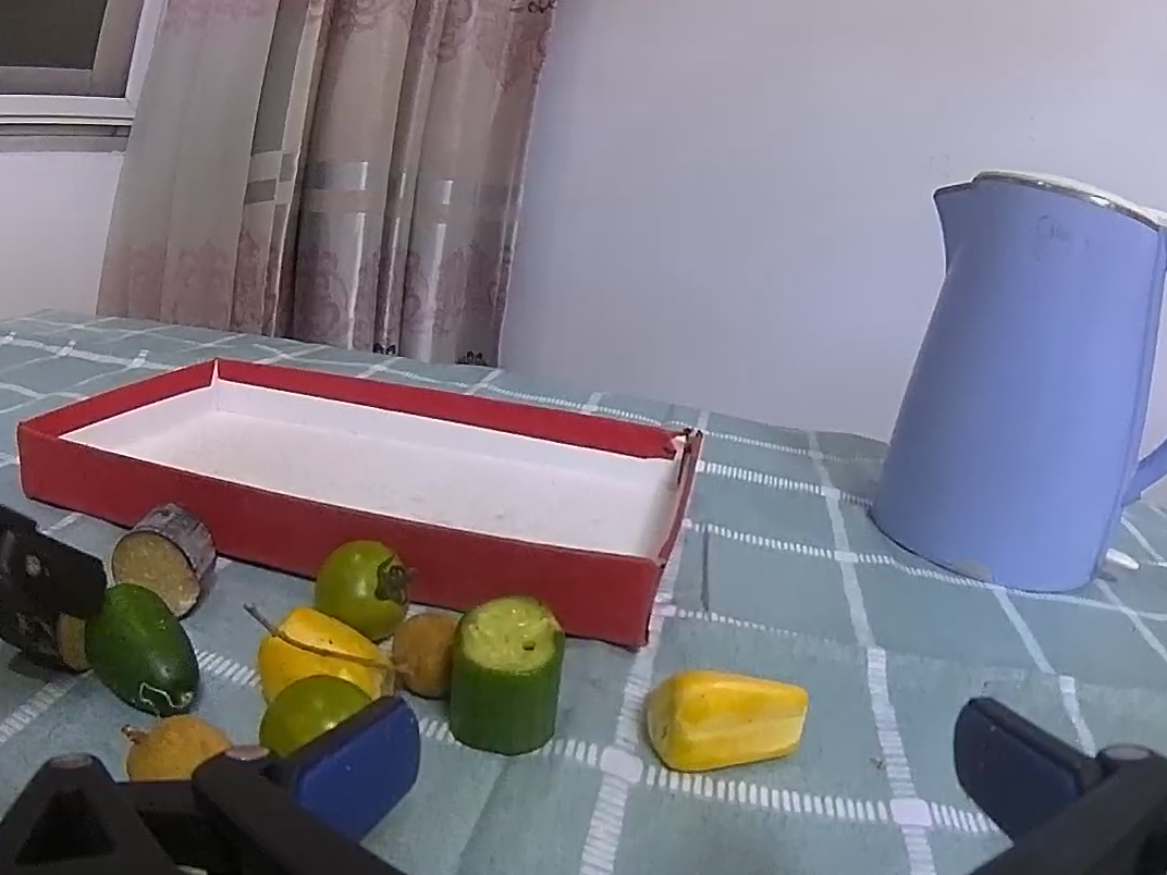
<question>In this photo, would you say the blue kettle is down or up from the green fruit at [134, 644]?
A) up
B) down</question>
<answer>A</answer>
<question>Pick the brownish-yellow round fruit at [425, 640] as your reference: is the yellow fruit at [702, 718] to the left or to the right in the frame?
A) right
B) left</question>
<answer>A</answer>
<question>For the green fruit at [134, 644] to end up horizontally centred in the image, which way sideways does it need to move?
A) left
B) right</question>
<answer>B</answer>
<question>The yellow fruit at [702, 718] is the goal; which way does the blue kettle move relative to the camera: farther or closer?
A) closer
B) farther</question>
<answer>A</answer>
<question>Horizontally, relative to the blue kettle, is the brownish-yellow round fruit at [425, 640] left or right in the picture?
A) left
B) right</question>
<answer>A</answer>
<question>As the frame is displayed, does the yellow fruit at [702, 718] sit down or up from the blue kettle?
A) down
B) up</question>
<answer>A</answer>
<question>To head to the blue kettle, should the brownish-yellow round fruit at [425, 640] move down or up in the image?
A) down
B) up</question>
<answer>B</answer>
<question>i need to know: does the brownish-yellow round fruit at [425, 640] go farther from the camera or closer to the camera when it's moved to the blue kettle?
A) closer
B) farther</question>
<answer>B</answer>
